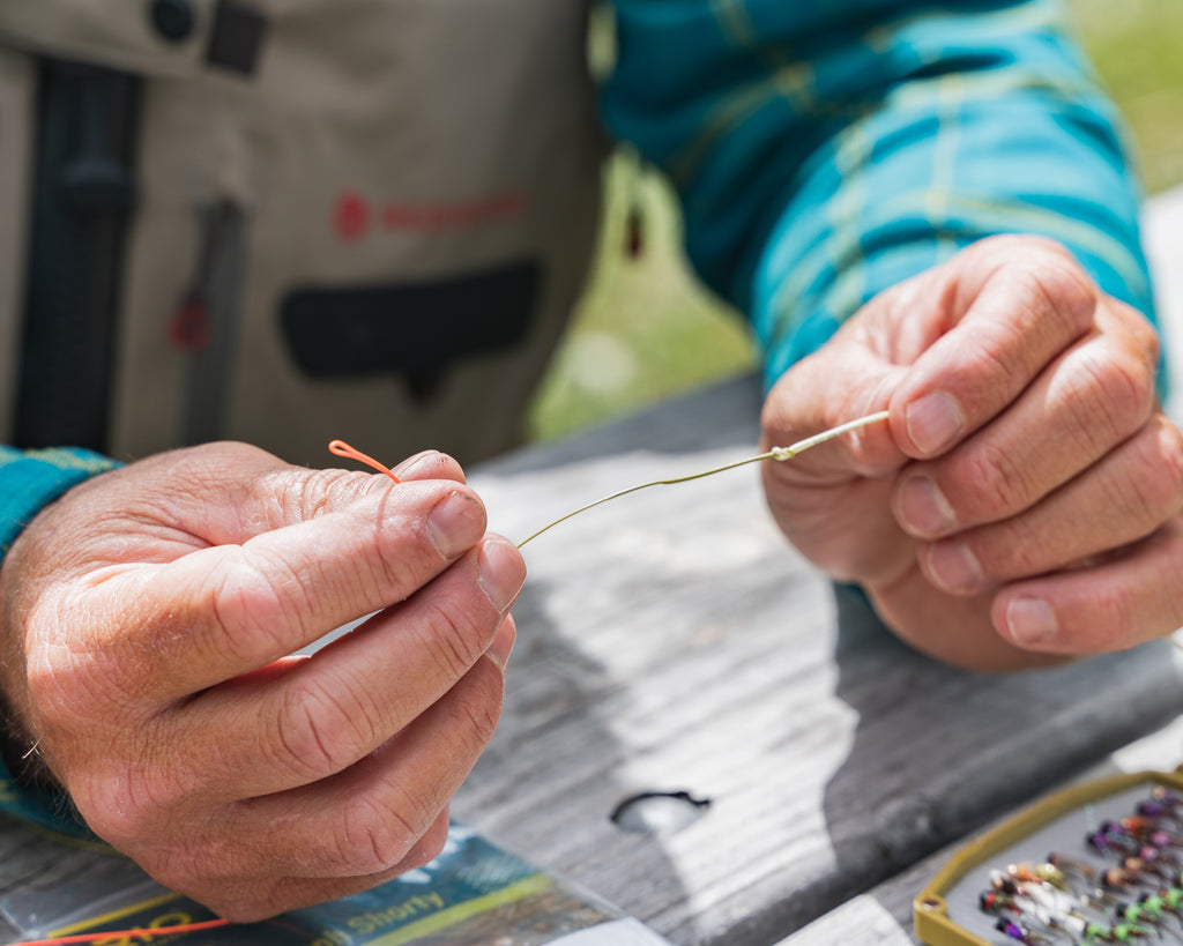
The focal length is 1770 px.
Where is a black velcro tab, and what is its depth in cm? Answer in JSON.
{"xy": [410, 321], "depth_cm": 53.7}
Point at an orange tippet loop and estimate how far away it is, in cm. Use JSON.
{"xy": [359, 457], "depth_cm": 28.1}
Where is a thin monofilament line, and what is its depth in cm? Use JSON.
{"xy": [749, 460], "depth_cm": 31.1}
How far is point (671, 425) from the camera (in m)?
0.49
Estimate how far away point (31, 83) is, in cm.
44.8
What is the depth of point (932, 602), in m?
0.36
